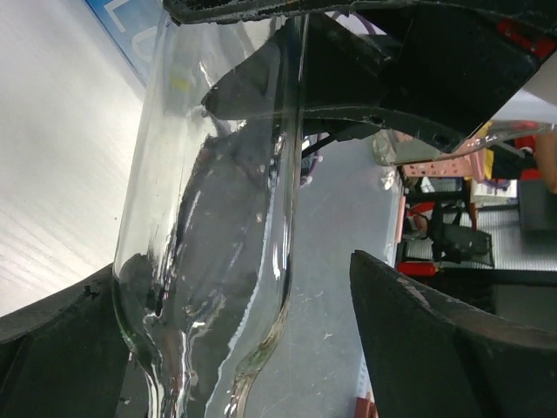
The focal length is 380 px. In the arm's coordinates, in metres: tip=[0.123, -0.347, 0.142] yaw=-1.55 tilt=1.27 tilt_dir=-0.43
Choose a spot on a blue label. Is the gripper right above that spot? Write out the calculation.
Blue label: pixel (128, 16)
Going straight down, the gripper lands at: (67, 262)
Gap right in the image ≈ 0.010 m
Gap up in the image ≈ 0.155 m
Image right, in the arm's axes = (cos(yaw), sin(yaw)) = (cos(-1.55), sin(-1.55)) = (0.021, -1.000)
Image up, in the arm's axes = (-sin(yaw), cos(yaw)) = (1.000, 0.021)
Move = gap right × image right + gap up × image up = 0.010 × (0.021, -1.000) + 0.155 × (1.000, 0.021) = (0.155, -0.007) m
New position = tip + move = (0.123, -0.347) + (0.155, -0.007) = (0.278, -0.354) m
Distance to move = √(0.155² + (-0.007)²) = 0.155 m
Lined up (within 0.02 m)? 0.155 ≥ 0.02, so no
